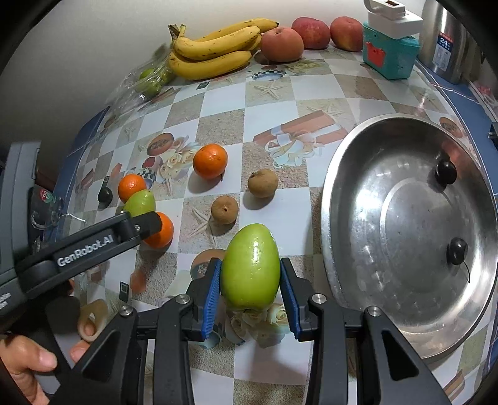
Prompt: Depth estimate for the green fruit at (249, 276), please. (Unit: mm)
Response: 97 millimeters

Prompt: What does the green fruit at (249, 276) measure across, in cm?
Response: 3.4 centimeters

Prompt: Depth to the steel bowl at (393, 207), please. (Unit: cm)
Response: 14.0 centimeters

